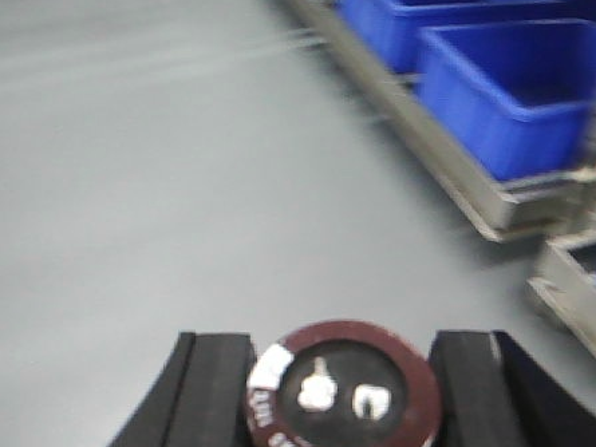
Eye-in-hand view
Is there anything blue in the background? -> Yes, there is.
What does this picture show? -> A round, dark reddish-brown object with pale markings is held between two black gripper fingers above a plain grey surface.
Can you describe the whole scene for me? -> Two black gripper fingers at the bottom hold a round, dark reddish-brown object with whitish patches on it. Below is a wide, smooth grey surface that is mostly empty. Blurry blue bins sit in the upper right, beside a beige or greyish edge.
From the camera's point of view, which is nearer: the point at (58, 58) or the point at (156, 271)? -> the point at (156, 271)
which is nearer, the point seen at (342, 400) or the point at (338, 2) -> the point seen at (342, 400)
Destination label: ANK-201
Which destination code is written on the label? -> ANK-201
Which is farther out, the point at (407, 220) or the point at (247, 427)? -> the point at (407, 220)
